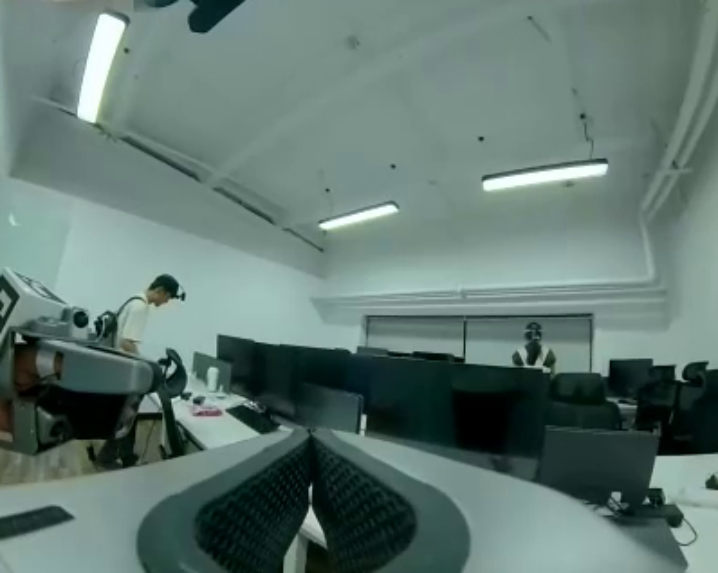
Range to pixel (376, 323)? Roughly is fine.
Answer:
approximately 5.11 meters
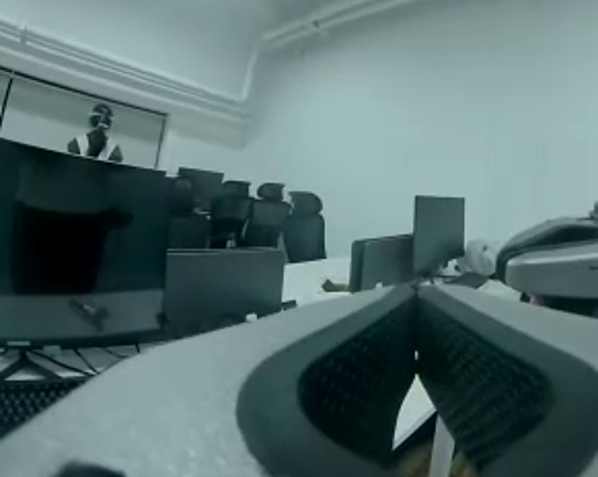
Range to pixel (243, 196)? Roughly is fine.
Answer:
approximately 3.45 meters
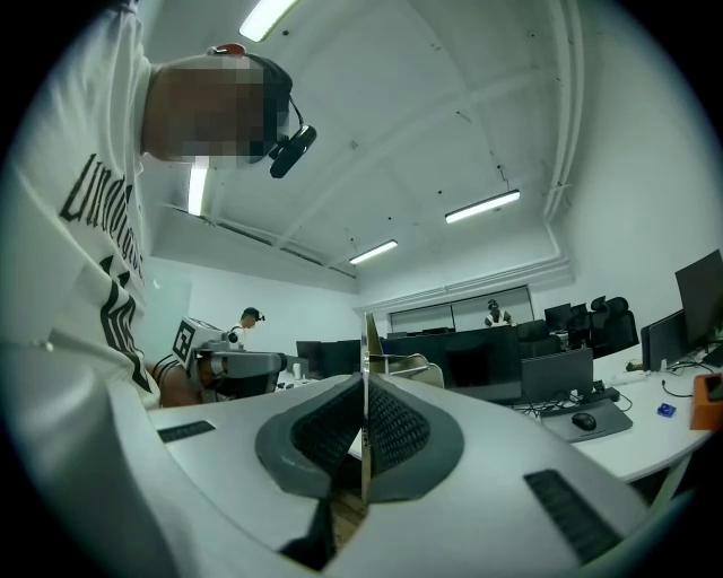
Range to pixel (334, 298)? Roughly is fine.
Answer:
approximately 4.78 meters
